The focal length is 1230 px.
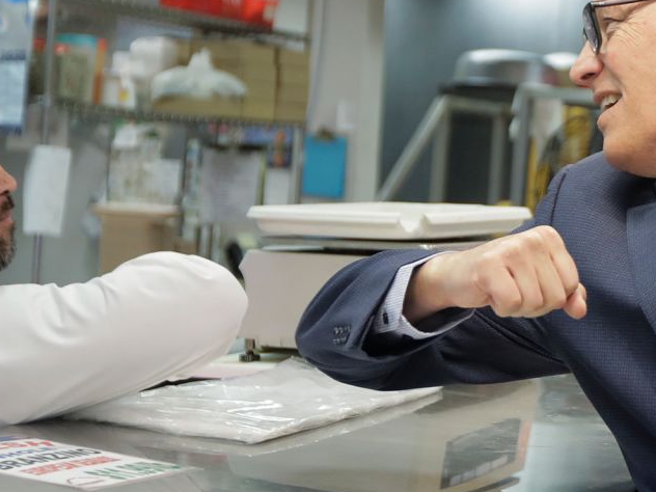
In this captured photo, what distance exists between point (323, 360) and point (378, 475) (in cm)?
22

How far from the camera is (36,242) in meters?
5.29

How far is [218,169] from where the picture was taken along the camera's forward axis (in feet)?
20.9

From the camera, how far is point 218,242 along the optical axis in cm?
700

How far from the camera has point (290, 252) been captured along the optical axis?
209 centimetres

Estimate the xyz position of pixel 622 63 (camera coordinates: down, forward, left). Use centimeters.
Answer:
(-23, 154, -37)

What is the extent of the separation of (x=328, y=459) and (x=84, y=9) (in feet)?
16.0

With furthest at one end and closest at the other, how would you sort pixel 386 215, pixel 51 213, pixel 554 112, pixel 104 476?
1. pixel 554 112
2. pixel 51 213
3. pixel 386 215
4. pixel 104 476

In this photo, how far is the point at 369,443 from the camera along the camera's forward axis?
1.50 metres

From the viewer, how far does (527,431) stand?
1.65m

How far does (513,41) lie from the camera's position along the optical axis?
9941mm

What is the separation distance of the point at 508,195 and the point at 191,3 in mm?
3373

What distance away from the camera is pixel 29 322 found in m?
1.53

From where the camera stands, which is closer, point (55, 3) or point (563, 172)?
point (563, 172)

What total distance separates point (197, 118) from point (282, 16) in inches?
88.1

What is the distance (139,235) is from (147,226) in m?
0.07

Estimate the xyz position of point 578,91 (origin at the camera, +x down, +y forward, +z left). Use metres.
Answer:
(-0.84, 6.68, -1.37)

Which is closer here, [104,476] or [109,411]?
[104,476]

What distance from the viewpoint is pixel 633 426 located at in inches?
54.2

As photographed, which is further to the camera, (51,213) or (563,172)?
(51,213)

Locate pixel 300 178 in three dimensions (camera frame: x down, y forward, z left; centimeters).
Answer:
(-40, 723, 16)

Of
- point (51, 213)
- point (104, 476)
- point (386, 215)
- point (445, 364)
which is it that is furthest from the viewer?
point (51, 213)

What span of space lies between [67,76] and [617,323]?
4471 mm
